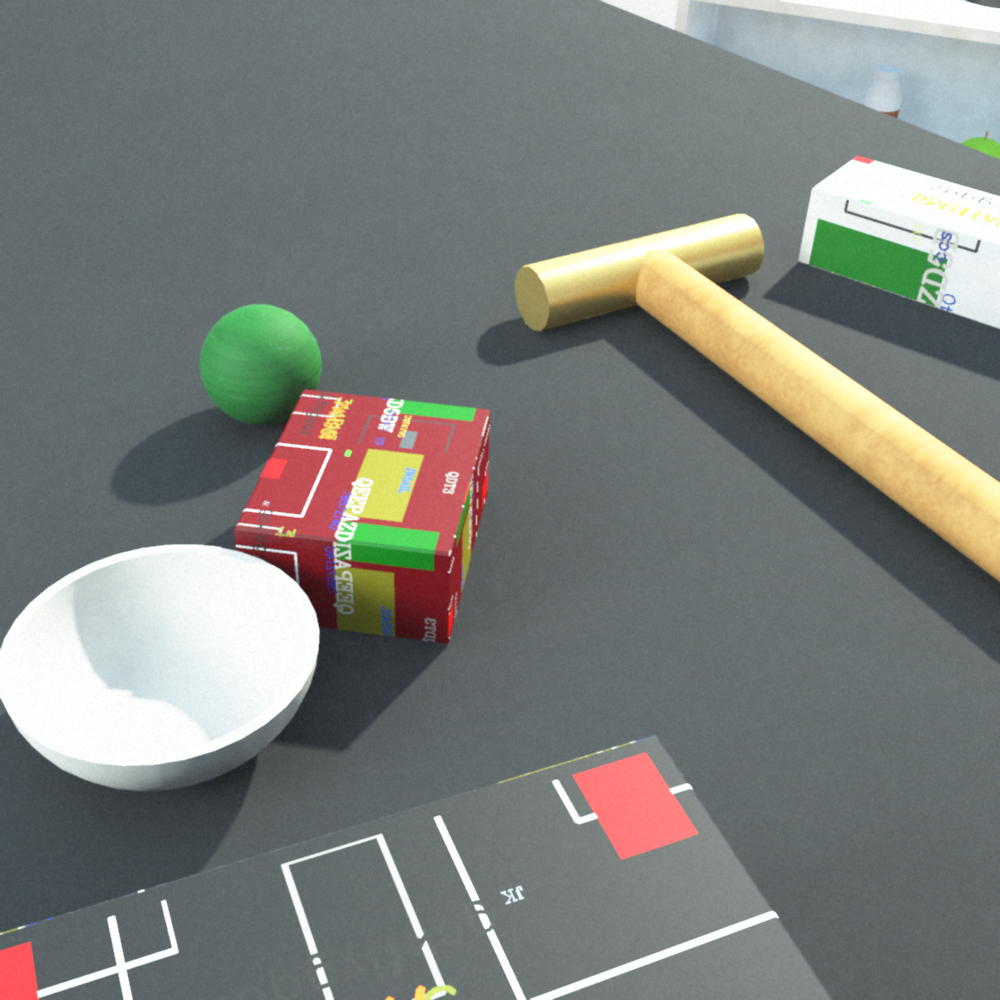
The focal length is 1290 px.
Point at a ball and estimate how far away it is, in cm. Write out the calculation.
Location: (259, 363)
Edges: (217, 406), (300, 321)
Span in pixels = sqrt((300 - 217)^2 + (406 - 321)^2) = 119 px
Actual span ≈ 4.2 cm
Depth = focal length * actual span / span in pixels = 1290 * 4.2 / 119 = 45.5 cm
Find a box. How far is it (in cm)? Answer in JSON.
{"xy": [373, 510], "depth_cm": 37.4}
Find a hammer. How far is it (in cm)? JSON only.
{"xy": [770, 366], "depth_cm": 47.4}
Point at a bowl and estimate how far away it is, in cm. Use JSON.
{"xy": [160, 665], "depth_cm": 36.5}
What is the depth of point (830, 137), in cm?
70.6
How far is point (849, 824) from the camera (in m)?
0.33
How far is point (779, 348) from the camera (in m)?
0.48
